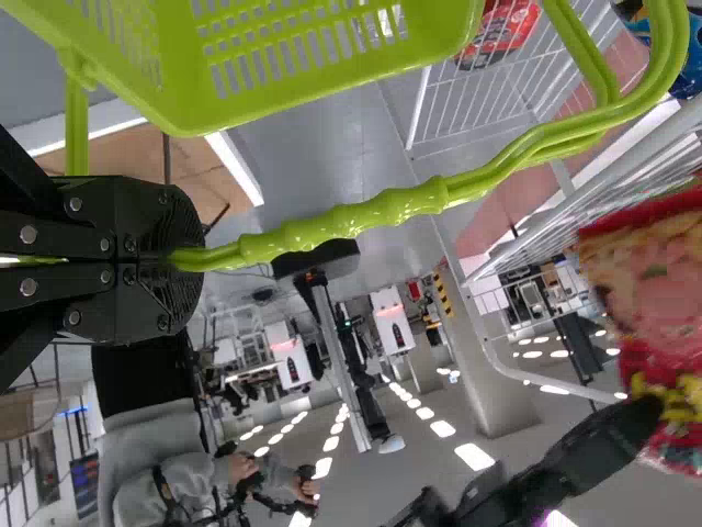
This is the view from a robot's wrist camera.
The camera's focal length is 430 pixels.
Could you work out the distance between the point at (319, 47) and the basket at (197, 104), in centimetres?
10.1 centimetres

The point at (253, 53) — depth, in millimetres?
323 millimetres

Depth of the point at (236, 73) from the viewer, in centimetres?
32.5 centimetres

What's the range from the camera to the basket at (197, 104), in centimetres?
32.0 centimetres

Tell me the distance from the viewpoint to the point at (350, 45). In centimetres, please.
32.5 centimetres

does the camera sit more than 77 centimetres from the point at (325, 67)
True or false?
false

